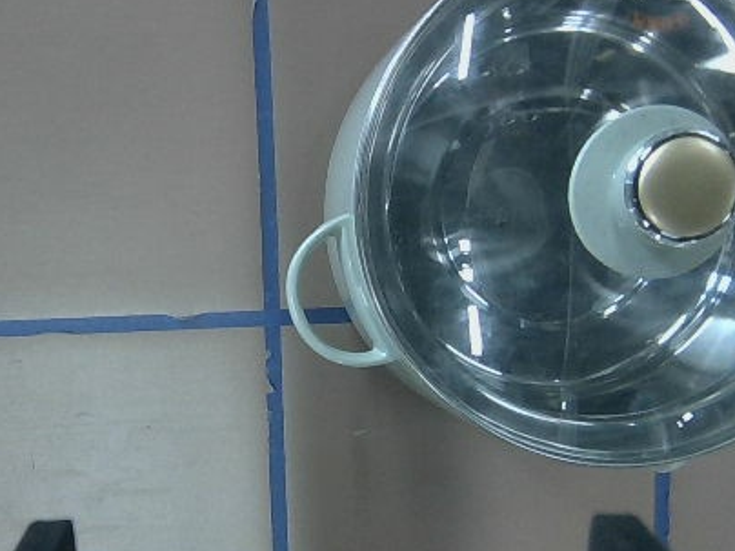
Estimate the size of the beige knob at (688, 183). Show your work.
Real size ≈ 3.6 cm
Endpoints: (659, 228), (714, 145)
Size in the image = √((714 − 659)² + (228 − 145)²) = 100 px
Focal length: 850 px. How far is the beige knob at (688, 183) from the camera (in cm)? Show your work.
Depth = focal length × real size ÷ size in the image = 850 × 3.6 ÷ 100 = 30.6 cm
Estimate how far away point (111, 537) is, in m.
0.525
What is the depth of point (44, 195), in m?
0.503
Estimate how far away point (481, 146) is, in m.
0.460
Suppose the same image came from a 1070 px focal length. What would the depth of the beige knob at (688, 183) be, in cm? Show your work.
Depth = focal length × real size ÷ size in the image = 1070 × 3.6 ÷ 100 = 38.5 cm
